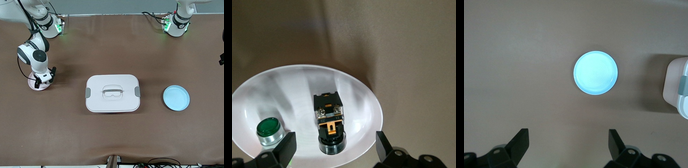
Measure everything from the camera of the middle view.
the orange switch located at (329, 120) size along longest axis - 0.071 metres
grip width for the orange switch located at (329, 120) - 0.027 metres
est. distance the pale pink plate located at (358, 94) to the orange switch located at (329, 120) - 0.045 metres
